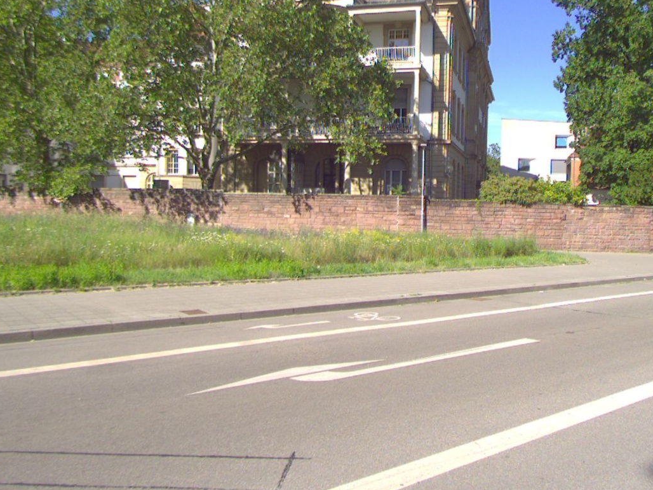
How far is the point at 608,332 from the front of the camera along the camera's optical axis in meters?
8.88

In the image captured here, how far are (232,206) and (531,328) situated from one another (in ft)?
81.2

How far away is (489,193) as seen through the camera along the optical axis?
30285 mm

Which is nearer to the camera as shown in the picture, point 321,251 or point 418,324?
point 418,324

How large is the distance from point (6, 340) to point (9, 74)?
100ft

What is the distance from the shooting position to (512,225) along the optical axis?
97.3 feet

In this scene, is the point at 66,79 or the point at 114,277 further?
the point at 66,79

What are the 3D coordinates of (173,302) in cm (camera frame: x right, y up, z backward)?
(-249, -90, -1052)

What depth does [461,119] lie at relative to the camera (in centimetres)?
4838

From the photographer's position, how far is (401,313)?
10717mm

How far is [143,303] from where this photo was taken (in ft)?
34.0

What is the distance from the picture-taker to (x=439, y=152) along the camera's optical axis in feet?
137

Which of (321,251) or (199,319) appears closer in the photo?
(199,319)

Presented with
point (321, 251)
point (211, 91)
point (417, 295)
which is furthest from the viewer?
point (211, 91)

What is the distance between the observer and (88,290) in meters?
11.4

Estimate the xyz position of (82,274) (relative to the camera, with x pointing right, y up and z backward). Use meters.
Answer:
(-4.39, -0.50, -11.68)

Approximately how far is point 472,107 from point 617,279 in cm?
3704

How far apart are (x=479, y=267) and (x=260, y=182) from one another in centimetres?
3010

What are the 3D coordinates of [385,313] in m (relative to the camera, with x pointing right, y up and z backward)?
(1.03, -1.12, -10.76)

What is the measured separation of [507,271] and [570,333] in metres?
8.80

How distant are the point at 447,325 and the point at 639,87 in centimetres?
2750

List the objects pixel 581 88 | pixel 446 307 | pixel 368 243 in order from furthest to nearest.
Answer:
pixel 581 88, pixel 368 243, pixel 446 307

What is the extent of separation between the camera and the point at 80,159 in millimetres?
35444
